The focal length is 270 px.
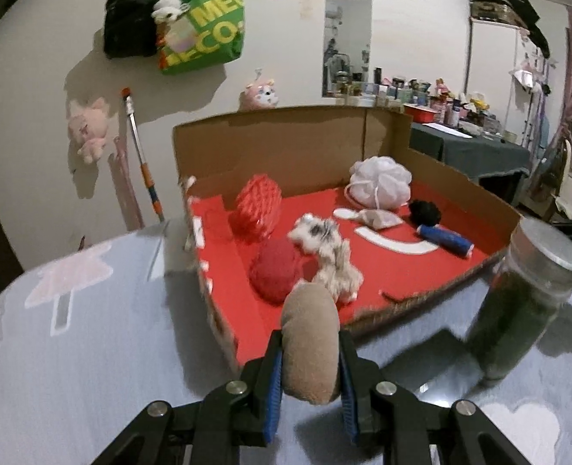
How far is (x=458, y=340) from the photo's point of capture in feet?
0.382

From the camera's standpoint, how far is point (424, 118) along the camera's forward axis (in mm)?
1037

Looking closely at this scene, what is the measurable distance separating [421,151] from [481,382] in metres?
0.911

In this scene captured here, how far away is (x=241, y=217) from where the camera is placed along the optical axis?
0.949ft

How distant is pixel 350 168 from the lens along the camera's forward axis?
40.0 centimetres

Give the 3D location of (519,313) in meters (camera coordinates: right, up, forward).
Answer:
(0.142, -0.044, 0.110)

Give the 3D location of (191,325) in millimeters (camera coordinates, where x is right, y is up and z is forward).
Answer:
(-82, -77, 207)

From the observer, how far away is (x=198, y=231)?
0.275m

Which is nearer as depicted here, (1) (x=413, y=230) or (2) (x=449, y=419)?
(2) (x=449, y=419)

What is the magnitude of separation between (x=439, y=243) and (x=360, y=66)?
4.263ft

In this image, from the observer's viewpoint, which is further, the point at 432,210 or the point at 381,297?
the point at 432,210

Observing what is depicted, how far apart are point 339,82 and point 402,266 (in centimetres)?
126.3

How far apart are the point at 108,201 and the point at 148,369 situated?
111.9cm

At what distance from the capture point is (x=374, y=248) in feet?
0.939

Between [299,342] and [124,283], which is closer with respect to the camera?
[299,342]

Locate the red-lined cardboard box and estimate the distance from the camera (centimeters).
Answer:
[283, 144], 35.5 centimeters

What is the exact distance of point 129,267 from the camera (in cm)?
27.5

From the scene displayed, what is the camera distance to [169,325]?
0.207m
